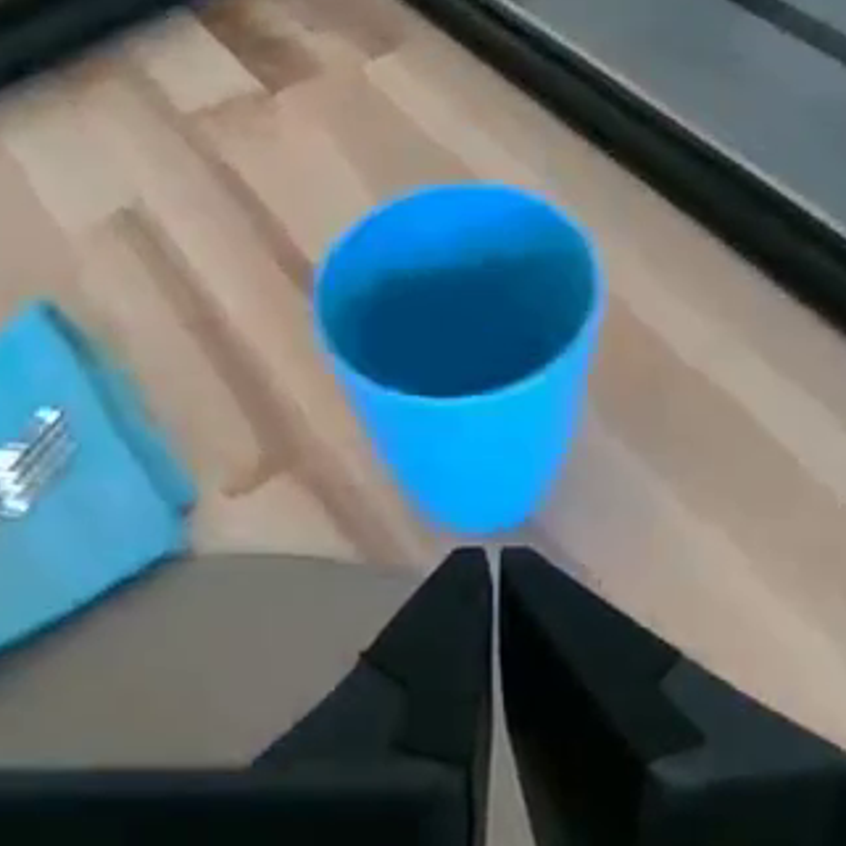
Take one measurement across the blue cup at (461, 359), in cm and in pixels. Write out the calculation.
Actual size: about 7.3 cm
Opposite edges: (356, 408), (602, 294)
Size in pixels = sqrt((602 - 356)^2 + (408 - 294)^2) = 271 px
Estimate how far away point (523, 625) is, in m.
0.084
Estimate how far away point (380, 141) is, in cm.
42.3
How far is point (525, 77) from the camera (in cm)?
42.9
